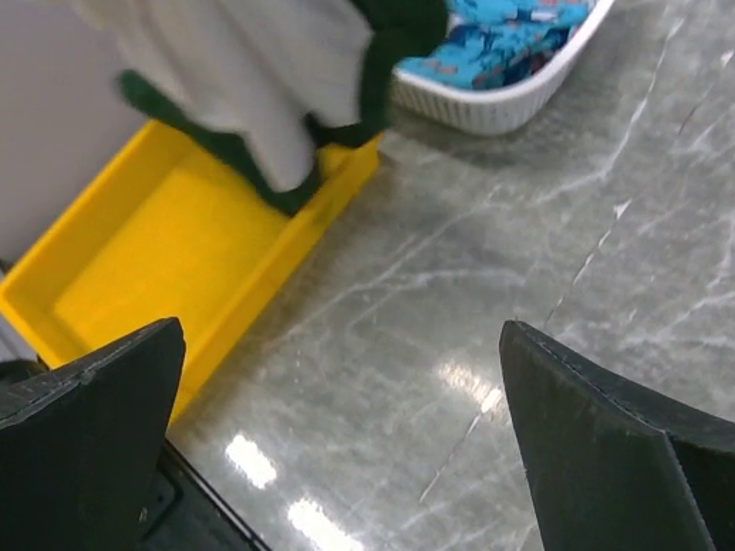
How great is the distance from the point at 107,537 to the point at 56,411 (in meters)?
0.034

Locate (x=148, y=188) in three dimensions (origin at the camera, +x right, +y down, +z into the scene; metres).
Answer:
(-0.253, -0.101, 0.637)

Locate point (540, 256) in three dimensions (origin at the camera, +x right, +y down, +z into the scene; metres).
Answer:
(0.156, -0.017, 0.504)

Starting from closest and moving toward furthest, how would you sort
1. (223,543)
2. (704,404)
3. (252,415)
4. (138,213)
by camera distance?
1. (704,404)
2. (223,543)
3. (252,415)
4. (138,213)

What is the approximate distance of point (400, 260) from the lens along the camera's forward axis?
0.536 m

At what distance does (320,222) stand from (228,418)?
7.99 inches

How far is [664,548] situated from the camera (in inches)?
2.76

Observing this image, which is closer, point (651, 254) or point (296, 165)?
point (296, 165)

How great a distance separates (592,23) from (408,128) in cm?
19.9

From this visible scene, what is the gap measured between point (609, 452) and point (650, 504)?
0.48 inches

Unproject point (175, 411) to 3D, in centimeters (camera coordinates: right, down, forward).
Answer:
(-17.6, 12.4, 51.1)

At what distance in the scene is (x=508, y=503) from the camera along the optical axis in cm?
43.2

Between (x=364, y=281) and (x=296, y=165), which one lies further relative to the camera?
(x=364, y=281)

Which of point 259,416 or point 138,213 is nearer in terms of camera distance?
point 259,416

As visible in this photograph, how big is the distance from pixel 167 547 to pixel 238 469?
8.6cm

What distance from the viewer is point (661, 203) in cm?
49.8

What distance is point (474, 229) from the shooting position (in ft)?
1.742

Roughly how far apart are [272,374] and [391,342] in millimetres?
116

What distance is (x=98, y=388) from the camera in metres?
0.102

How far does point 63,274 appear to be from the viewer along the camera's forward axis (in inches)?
23.79

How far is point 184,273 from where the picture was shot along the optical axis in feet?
1.936

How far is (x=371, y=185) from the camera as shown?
0.578 m

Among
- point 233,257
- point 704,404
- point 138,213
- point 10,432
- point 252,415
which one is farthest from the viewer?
point 138,213
